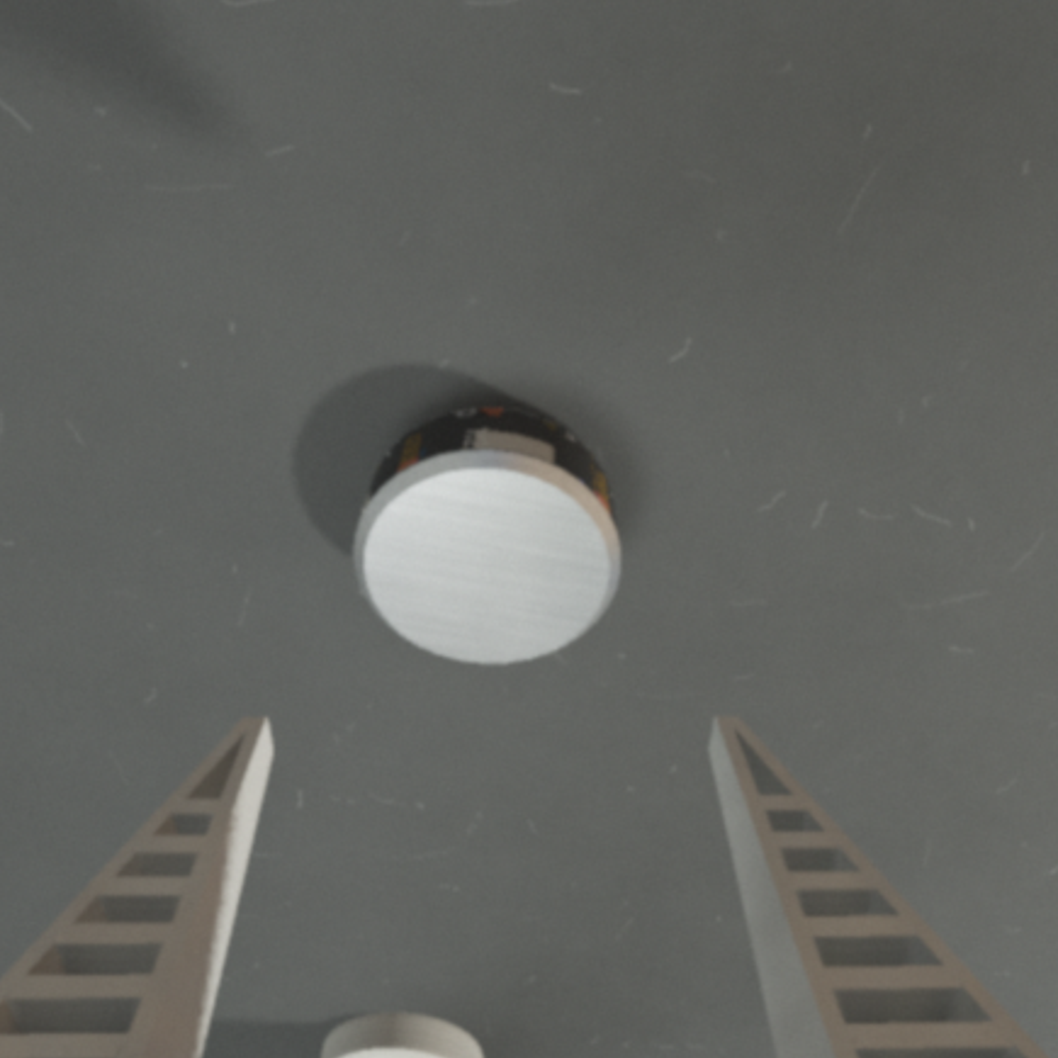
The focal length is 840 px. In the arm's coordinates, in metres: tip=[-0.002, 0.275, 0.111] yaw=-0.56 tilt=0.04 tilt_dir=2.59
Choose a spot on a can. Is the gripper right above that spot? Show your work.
Can: at (490, 536)
Going straight down, the gripper lands at: (513, 363)
Offset right in the image ≈ -0.006 m
Offset up in the image ≈ -0.041 m
Image right, in the arm's axes = (cos(yaw), sin(yaw)) = (cos(-0.56), sin(-0.56)) = (0.847, -0.531)
Image up, in the arm's axes = (-sin(yaw), cos(yaw)) = (0.531, 0.847)
Move = offset right * image right + offset up * image up = -0.006 * (0.847, -0.531) + (-0.041) * (0.531, 0.847) = (-0.027, -0.032) m
Target = tip + move = (-0.002, 0.275) + (-0.027, -0.032) = (-0.029, 0.243) m
Distance to move = sqrt((-0.027)^2 + (-0.032)^2) = 0.042 m
Lined up (within 0.02 m)? 0.042 >= 0.02, so no
